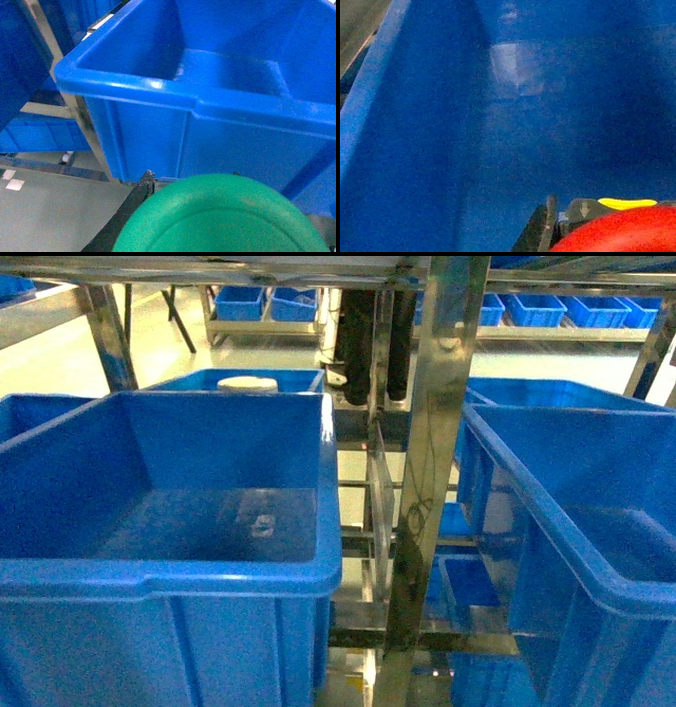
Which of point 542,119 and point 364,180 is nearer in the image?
point 364,180

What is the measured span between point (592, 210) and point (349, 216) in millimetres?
174

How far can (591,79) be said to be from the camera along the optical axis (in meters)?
0.549

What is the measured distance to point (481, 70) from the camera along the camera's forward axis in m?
0.597

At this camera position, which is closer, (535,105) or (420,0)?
(420,0)

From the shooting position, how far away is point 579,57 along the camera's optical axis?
588 millimetres

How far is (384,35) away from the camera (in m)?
0.341

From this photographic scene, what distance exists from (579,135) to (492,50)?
0.717 feet

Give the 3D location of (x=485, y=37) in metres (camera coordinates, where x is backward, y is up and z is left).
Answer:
(-0.634, 0.125, 0.030)

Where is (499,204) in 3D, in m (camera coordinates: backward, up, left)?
(-0.427, -0.075, 0.007)

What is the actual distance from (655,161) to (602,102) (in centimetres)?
11.2

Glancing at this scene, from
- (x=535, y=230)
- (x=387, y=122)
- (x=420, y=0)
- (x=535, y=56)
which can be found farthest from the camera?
(x=535, y=56)

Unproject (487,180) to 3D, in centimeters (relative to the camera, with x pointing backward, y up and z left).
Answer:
(-45.1, -5.5, 1.9)

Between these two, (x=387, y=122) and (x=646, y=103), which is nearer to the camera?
(x=387, y=122)

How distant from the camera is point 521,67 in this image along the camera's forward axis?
59.3 cm

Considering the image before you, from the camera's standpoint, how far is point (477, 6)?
2.001ft

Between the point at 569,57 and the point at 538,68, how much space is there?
4.7 cm

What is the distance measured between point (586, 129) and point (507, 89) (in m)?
0.128

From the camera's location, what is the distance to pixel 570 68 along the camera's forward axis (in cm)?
57.3

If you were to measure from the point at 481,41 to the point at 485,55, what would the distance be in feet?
0.067

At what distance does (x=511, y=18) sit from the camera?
0.619 metres

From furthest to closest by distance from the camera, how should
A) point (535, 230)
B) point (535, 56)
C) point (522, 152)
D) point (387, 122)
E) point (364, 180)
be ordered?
point (535, 56) → point (522, 152) → point (387, 122) → point (364, 180) → point (535, 230)

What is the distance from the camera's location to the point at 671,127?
1.514 feet
